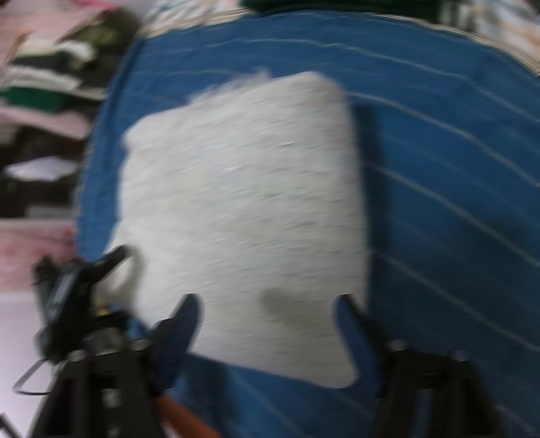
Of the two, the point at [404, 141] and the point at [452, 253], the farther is the point at [404, 141].
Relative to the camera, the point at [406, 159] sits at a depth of 0.157 m.
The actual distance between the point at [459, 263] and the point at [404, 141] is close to 0.103 m.
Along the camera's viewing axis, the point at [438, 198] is 0.141 m out.
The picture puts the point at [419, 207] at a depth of 0.150 m.
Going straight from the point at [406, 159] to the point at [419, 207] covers 0.039 m.
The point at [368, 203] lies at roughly 0.169 m from the camera.
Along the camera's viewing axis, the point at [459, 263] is 0.127 m out.
